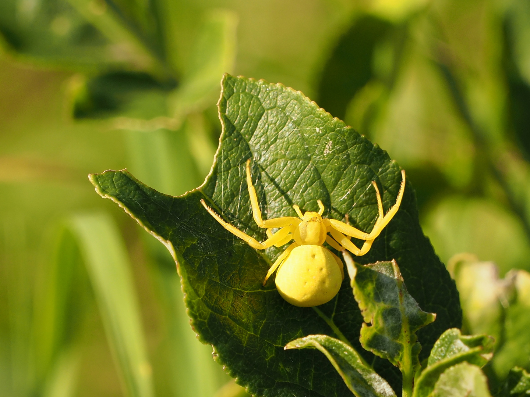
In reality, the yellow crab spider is 1.7 centimeters wide.
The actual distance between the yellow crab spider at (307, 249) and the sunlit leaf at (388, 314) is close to 1.6 centimeters.
